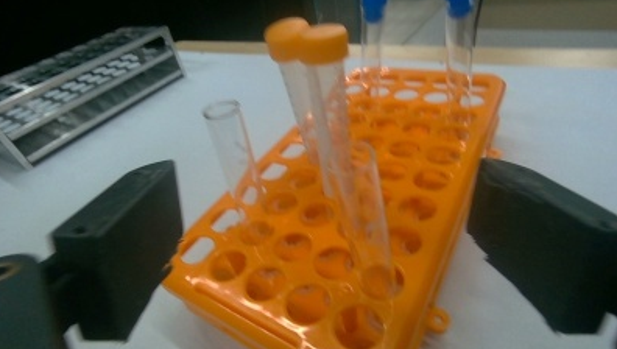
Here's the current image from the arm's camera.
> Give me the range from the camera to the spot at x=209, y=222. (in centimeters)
approx. 18.5 cm
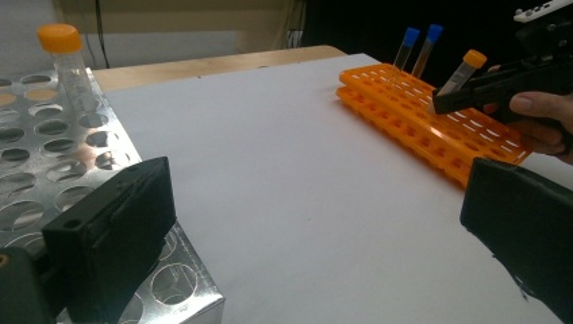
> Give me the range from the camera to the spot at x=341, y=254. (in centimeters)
approx. 24.8 cm
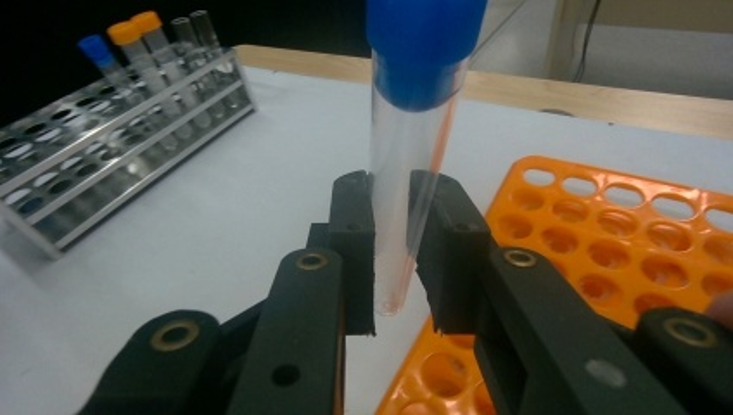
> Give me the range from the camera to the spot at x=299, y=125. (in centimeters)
approx. 40.1 cm
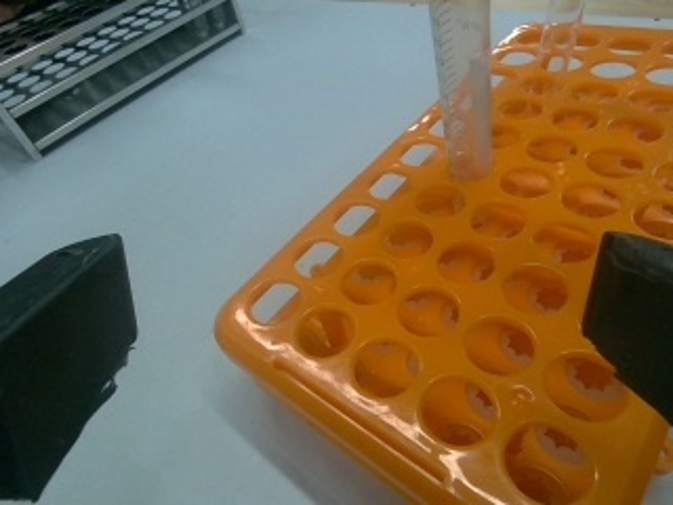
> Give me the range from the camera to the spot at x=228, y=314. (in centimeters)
approx. 15.4 cm
